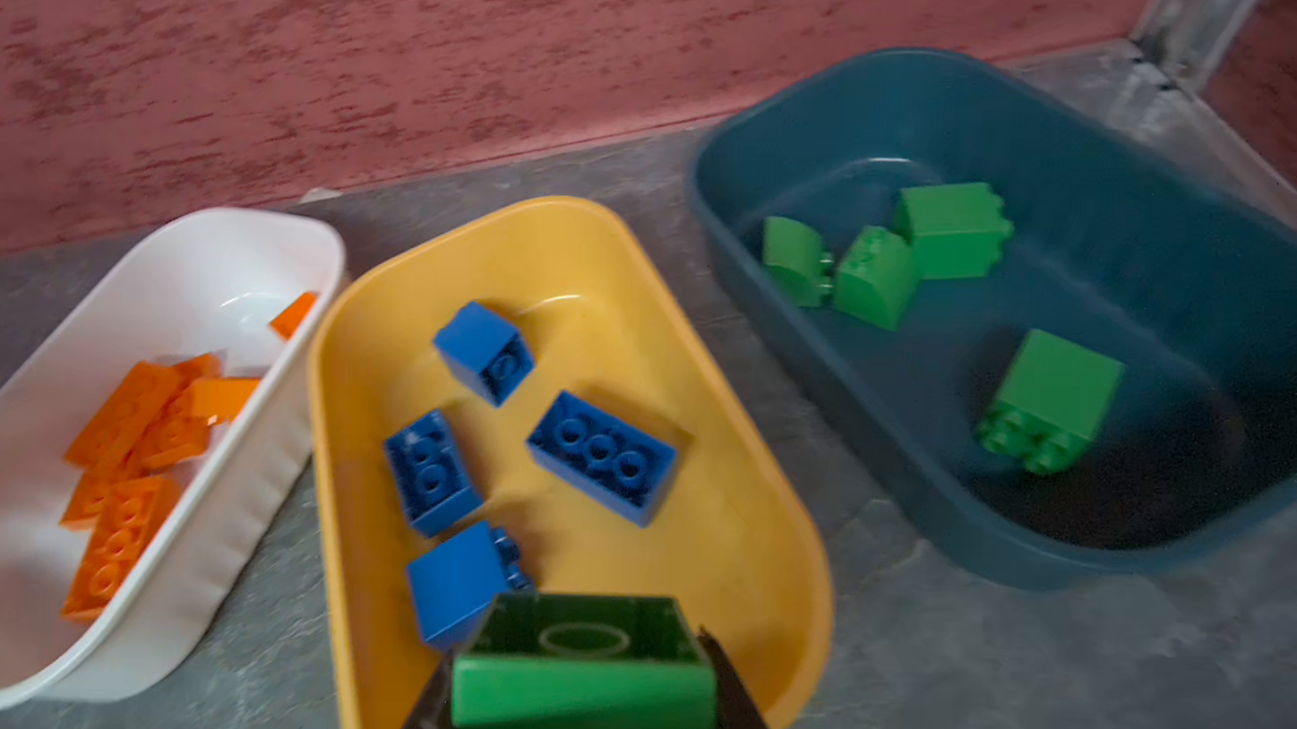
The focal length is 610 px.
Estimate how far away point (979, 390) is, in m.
0.27
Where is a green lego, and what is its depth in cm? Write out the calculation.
Pixel: (1043, 415)
Opposite edges: (1022, 459), (1080, 347)
Size in pixels = √((1080 − 1022)² + (459 − 347)²) = 126 px
Physical size ≈ 4.8 cm
Distance = focal length × physical size / size in pixels = 610 × 4.8 / 126 = 23.2 cm
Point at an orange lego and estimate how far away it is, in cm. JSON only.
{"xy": [142, 501], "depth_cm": 31.8}
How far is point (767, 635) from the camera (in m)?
0.23
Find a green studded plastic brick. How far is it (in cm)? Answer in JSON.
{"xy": [954, 225], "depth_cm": 28.9}
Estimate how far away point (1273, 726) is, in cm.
19.5
